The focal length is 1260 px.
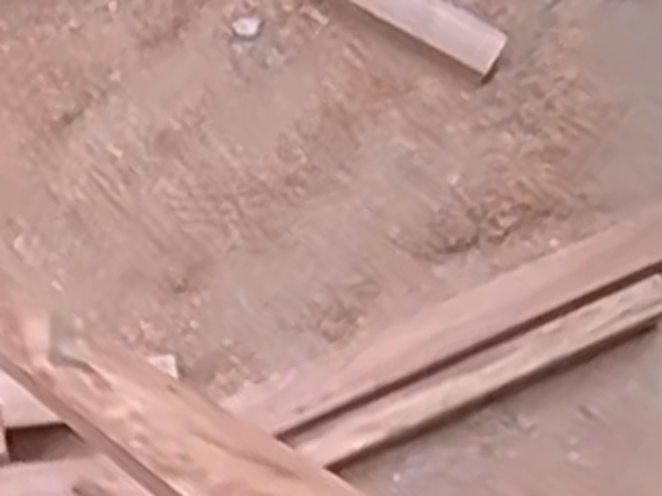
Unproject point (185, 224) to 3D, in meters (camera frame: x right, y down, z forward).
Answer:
(-0.171, -0.028, 1.486)

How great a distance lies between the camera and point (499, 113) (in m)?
1.613

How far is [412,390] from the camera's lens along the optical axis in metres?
1.419

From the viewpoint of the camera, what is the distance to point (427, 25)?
1611mm

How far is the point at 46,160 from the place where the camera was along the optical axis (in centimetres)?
149.2

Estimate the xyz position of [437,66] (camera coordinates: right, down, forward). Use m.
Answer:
(0.121, -0.215, 1.609)

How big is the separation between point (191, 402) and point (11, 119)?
2.744 feet

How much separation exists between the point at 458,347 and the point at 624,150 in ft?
1.164

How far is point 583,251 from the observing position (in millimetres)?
1560

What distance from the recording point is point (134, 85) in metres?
1.538

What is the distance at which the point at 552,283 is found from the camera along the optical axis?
1.518m

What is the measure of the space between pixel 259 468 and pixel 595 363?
0.898 meters

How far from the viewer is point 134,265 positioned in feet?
4.798

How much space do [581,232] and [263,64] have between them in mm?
423

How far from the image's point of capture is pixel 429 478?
1451mm

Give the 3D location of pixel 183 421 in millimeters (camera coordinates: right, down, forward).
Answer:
(-88, 103, 751)
